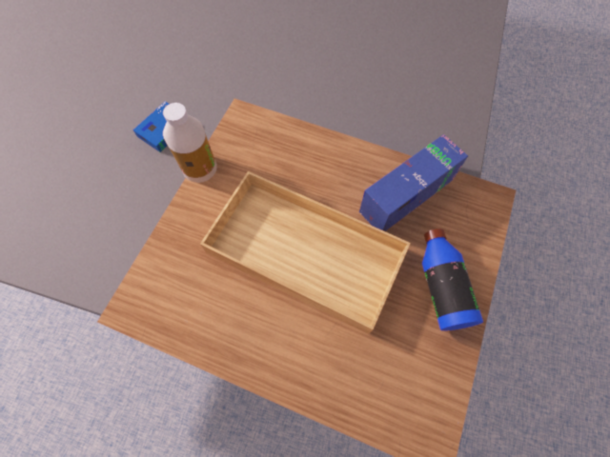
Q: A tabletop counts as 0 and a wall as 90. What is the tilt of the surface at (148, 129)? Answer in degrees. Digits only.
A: 0
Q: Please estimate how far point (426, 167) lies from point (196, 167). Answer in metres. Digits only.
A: 0.35
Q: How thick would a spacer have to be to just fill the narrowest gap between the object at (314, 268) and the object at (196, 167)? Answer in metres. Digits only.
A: 0.06
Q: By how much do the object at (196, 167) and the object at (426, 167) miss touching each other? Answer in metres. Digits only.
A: 0.25
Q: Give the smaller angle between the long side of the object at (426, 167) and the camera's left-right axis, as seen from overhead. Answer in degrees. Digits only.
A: 38
